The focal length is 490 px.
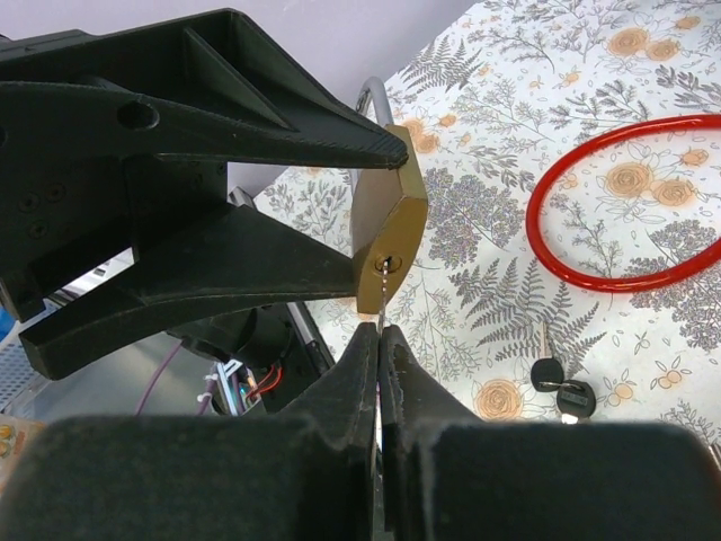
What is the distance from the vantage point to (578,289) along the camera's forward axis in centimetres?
41.7

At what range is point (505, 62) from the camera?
0.593 metres

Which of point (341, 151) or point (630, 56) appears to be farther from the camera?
point (630, 56)

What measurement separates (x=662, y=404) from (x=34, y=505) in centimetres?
40.5

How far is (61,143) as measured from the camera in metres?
0.124

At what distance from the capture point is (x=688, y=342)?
35.4 cm

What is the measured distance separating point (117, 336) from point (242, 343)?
0.333 m

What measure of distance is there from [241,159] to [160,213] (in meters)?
0.064

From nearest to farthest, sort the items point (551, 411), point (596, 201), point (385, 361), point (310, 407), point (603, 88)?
point (310, 407) < point (385, 361) < point (551, 411) < point (596, 201) < point (603, 88)

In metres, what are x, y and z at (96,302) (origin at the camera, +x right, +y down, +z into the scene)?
(-0.092, 0.011, 0.173)

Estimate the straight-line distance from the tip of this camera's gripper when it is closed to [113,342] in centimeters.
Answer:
9.8

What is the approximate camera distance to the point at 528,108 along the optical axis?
0.539 meters

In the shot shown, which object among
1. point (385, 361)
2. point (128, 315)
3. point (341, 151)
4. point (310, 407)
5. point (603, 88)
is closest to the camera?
point (310, 407)

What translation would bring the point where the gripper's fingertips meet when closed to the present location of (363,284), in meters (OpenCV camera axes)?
(-0.005, -0.015, 0.025)

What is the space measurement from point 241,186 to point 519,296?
1.596 feet

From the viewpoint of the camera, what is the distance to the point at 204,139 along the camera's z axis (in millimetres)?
138

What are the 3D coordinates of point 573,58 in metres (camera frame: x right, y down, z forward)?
(0.242, -0.240, 0.540)

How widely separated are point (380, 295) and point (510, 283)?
0.305 metres

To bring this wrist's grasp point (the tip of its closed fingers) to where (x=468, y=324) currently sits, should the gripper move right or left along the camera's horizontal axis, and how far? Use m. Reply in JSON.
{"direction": "right", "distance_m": 0.096}

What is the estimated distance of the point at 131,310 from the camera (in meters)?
0.173

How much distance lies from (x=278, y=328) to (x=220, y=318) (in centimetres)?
8.7

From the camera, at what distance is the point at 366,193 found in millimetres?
177

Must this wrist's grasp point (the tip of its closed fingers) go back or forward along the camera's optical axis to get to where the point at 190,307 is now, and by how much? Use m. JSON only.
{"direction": "forward", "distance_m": 0.033}

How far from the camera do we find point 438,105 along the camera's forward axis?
2.027 ft

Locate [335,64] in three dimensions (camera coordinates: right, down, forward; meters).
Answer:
(-0.036, -0.298, 0.711)

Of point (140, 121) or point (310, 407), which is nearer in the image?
point (310, 407)

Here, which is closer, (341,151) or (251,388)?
(341,151)
